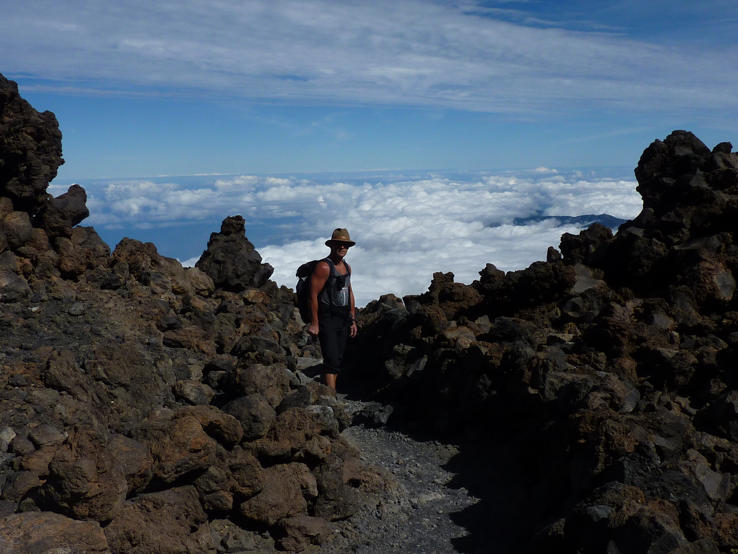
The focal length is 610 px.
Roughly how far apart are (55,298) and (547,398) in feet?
28.0

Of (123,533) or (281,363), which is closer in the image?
(123,533)

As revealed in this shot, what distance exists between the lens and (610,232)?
13.7 metres

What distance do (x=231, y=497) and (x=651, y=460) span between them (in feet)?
14.1

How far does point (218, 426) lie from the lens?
677 centimetres

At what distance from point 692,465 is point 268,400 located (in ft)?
17.3

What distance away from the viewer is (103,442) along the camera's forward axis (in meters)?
5.64

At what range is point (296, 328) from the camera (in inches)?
620

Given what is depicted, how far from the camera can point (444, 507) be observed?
7395mm

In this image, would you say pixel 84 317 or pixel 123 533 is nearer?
pixel 123 533

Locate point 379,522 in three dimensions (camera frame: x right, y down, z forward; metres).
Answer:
(0.12, 2.81, 6.99)

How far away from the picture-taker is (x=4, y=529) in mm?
5000

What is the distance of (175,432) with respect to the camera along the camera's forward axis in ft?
20.5

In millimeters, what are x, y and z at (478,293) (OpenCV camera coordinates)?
(2353, 356, 13055)

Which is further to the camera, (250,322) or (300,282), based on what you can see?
(250,322)

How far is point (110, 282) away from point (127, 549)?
810 centimetres

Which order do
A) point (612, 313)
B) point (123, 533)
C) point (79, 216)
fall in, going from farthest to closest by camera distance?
point (79, 216) > point (612, 313) > point (123, 533)

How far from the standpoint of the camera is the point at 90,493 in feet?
17.3

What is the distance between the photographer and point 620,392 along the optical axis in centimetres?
747

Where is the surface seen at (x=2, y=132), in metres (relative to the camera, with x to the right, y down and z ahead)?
(-6.71, -2.64, 11.18)

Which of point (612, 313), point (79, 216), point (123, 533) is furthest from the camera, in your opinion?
point (79, 216)

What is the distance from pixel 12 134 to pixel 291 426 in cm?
828

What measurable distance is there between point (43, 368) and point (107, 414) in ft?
3.48
